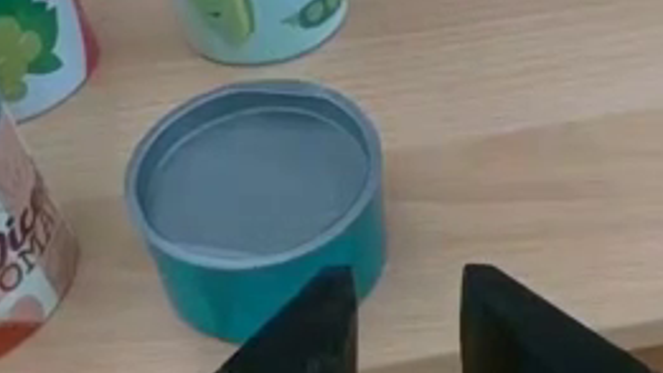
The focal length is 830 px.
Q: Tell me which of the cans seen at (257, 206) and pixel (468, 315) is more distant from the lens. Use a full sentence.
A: Between pixel (468, 315) and the cans seen at (257, 206), the one that lies farther from the camera is the cans seen at (257, 206).
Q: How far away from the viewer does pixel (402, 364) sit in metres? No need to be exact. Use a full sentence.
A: Along the camera's viewing axis, pixel (402, 364) is 0.20 m out.
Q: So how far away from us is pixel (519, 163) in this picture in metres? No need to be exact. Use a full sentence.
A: The distance between the lens and pixel (519, 163) is 0.24 m.
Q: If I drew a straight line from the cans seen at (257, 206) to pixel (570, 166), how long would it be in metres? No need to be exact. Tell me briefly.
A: Straight-line distance, the cans seen at (257, 206) to pixel (570, 166): 0.09 m.
